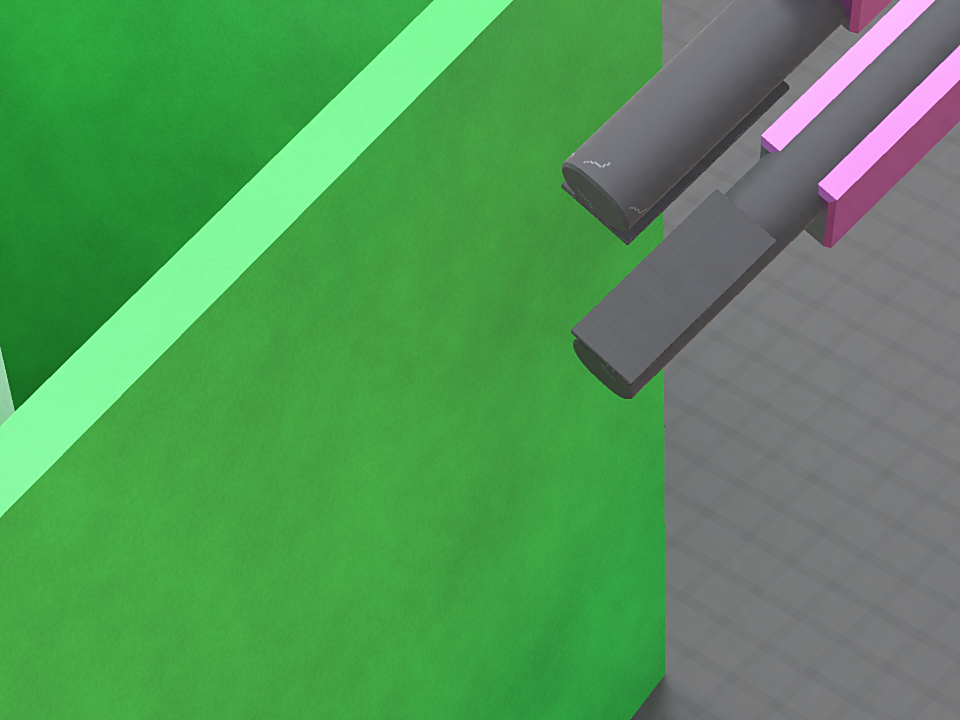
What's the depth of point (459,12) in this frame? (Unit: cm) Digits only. 58.7
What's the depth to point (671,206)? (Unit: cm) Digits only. 88.7
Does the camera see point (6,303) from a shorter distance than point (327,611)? No.
